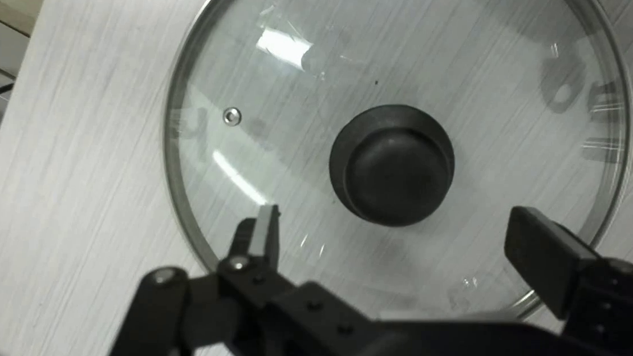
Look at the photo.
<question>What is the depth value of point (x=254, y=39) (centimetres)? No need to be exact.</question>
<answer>23</answer>
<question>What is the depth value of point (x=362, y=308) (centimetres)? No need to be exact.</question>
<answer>27</answer>
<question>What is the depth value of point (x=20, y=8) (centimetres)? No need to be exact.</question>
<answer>104</answer>
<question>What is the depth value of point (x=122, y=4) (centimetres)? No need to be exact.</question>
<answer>23</answer>
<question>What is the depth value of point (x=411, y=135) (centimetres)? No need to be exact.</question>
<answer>17</answer>
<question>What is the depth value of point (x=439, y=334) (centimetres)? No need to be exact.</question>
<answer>9</answer>
